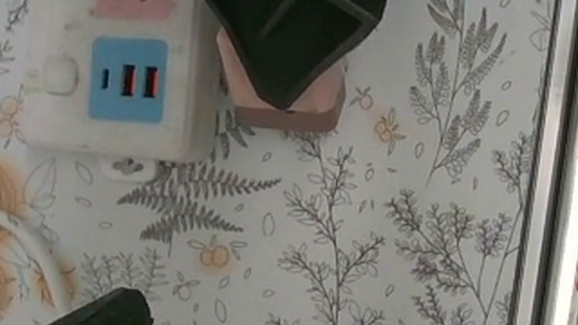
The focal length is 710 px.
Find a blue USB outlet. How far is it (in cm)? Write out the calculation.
Position in the image: (130, 67)
Opposite edges: (125, 121), (131, 39)
Size in pixels = √((131 - 125)² + (121 - 39)²) = 82 px
Actual size ≈ 3.4 cm
Distance from the camera = focal length · actual size / size in pixels = 710 · 3.4 / 82 = 29.4 cm
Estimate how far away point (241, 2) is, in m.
0.225
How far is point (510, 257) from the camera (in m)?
0.297
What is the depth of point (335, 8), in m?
0.216
